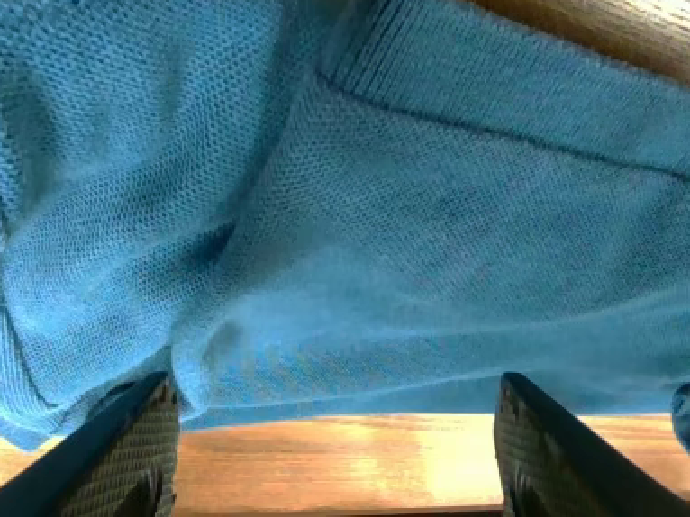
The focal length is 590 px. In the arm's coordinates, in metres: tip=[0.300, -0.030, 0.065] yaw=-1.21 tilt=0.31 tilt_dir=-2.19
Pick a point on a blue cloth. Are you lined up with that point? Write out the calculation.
Blue cloth: at (298, 190)
Spot straight below the gripper: (302, 214)
Error right in the picture ≈ 0.000 m
Error up in the picture ≈ 0.005 m
Picture right, in the arm's axes = (cos(yaw), sin(yaw)) = (cos(-1.21), sin(-1.21)) = (0.353, -0.936)
Picture up, in the arm's axes = (-sin(yaw), cos(yaw)) = (0.936, 0.353)
Move = error right × picture right + error up × picture up = 0.000 × (0.353, -0.936) + 0.005 × (0.936, 0.353) = (0.005, 0.002) m
Goal = tip + move = (0.300, -0.030) + (0.005, 0.002) = (0.305, -0.028) m
Length of the move = √(0.005² + 0.002²) = 0.005 m
Lined up (within 0.02 m)? 0.005 < 0.02, so yes
